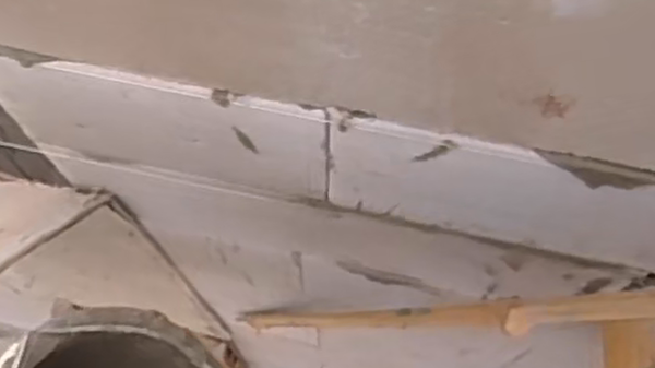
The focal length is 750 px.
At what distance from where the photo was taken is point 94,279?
1.41 metres

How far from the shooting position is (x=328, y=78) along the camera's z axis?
0.50 metres

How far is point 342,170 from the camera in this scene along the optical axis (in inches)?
25.07

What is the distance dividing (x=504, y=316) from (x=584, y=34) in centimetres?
39.8

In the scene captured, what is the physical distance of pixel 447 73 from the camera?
1.515 ft

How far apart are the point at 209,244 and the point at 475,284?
32.6 centimetres

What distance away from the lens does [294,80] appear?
1.687 feet

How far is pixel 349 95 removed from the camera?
0.52m

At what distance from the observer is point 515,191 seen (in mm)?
617

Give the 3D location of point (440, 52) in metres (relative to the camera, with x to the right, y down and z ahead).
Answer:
(0.067, -0.078, 0.442)

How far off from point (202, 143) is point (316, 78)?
0.18 m

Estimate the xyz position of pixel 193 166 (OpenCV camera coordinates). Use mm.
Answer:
(-126, -18, 706)

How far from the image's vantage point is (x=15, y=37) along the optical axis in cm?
54.0

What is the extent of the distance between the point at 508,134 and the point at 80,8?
0.30m

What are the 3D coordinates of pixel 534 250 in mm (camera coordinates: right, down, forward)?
(191, 59, 720)

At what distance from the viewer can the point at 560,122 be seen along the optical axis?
1.611 feet

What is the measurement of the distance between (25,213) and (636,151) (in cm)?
57.0

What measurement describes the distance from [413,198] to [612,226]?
0.17 meters
